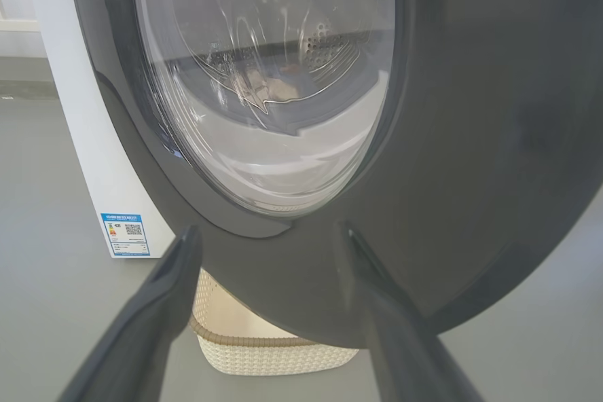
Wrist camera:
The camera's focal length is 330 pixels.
To reach the small blue label sticker, the basket seen at (248, 350) would have to move horizontally in the image, toward the left.
Vertical direction of the basket seen at (248, 350) from the small blue label sticker in the frame: down
